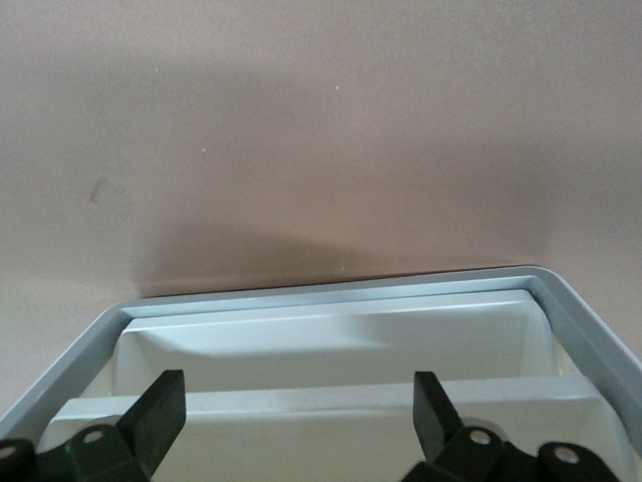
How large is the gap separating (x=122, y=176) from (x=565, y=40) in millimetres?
242

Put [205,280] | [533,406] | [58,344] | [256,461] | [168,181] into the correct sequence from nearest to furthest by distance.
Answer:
[533,406] → [256,461] → [168,181] → [205,280] → [58,344]

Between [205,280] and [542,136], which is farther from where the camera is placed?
[205,280]

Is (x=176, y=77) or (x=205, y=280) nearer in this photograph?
(x=176, y=77)

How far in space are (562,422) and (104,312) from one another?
0.261 metres

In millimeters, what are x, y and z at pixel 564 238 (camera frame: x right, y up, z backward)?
(138, 4, -223)

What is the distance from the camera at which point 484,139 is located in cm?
20.1

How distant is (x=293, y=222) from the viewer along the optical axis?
0.765 feet

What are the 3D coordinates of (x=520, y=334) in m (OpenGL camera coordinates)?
(0.114, -0.052, -0.225)

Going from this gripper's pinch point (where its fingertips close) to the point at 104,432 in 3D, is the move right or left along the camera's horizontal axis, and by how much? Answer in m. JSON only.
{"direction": "left", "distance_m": 0.050}

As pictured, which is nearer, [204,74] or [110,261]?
[204,74]

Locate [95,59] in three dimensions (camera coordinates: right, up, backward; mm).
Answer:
(-119, 96, -200)

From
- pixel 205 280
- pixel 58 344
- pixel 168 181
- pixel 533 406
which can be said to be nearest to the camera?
pixel 533 406

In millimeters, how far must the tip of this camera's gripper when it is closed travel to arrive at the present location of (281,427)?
24

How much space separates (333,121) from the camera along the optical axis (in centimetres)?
20.4

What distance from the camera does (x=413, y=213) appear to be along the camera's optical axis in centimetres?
22.4

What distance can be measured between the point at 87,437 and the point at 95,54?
7.33 inches

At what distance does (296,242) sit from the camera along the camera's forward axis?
239mm

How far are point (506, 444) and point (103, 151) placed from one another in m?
0.238

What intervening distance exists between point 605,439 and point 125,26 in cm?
28.1

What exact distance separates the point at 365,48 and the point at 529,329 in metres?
0.176

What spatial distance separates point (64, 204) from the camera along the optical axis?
242mm

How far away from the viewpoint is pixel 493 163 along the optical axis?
0.206 meters

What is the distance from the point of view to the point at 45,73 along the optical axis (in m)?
0.206

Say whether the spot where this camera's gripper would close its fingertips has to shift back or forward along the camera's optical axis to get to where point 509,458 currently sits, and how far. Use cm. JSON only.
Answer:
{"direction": "back", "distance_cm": 6.4}

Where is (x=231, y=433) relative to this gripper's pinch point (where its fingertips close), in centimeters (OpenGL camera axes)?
(-3.3, -2.5, -1.5)

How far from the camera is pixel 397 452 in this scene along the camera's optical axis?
6.88 inches
